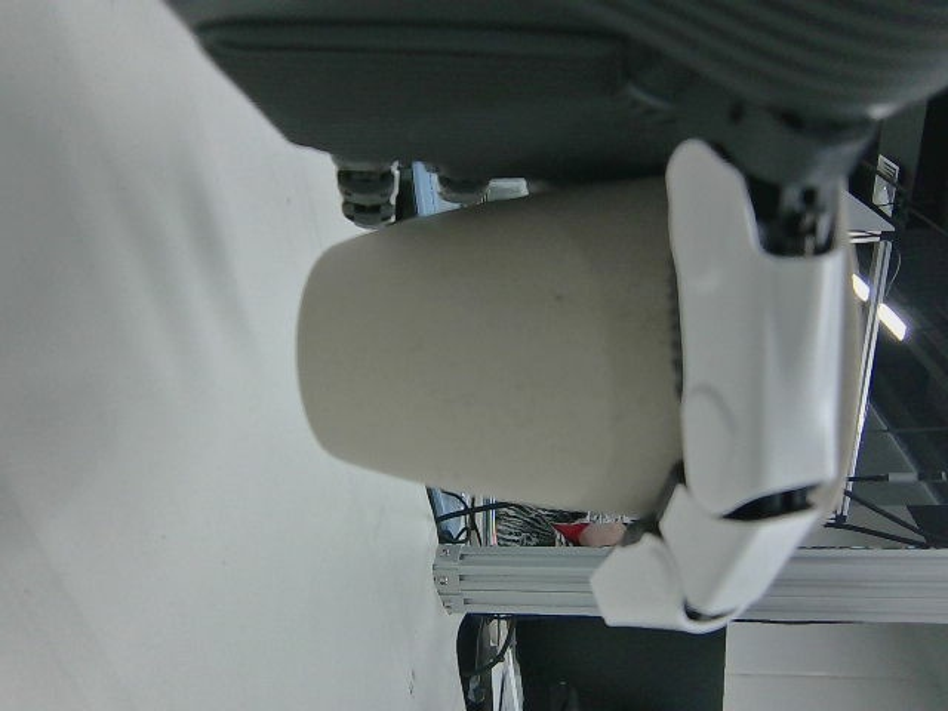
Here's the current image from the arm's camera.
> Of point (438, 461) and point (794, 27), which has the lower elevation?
Point (438, 461)
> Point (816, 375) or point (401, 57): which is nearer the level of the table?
Point (401, 57)
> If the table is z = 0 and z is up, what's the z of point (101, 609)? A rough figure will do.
0 centimetres
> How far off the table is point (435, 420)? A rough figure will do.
14 centimetres
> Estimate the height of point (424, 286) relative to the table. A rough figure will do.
14 centimetres
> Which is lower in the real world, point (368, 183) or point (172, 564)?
Point (172, 564)
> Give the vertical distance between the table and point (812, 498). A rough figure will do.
20 centimetres
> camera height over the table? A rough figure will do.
17 centimetres
